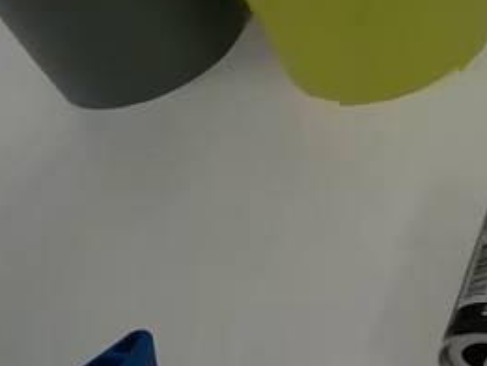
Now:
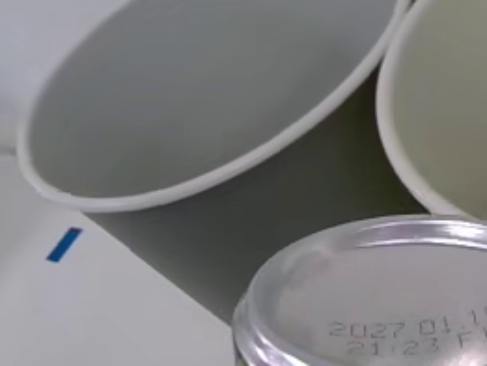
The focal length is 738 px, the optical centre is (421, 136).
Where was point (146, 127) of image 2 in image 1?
out of view
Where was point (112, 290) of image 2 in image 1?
out of view
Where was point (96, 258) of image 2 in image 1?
out of view
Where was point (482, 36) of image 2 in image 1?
out of view
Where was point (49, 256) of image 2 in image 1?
out of view
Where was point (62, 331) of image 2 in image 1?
out of view
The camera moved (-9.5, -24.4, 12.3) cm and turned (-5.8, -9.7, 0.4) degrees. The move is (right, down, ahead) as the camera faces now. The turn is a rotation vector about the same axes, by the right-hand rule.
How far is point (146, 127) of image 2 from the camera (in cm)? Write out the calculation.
Match in image 1: out of view, so can't triangulate
Depth ≈ 41.3 cm
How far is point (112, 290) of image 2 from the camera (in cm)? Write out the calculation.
Match in image 1: out of view, so can't triangulate
Depth ≈ 57.9 cm
